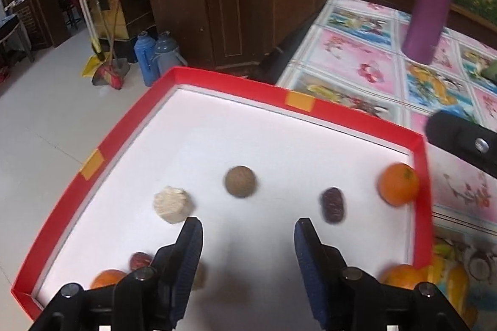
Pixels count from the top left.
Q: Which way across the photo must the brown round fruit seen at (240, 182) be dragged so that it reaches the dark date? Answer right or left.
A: right
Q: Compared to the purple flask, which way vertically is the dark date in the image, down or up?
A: down
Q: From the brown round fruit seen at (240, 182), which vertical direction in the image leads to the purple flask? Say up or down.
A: up
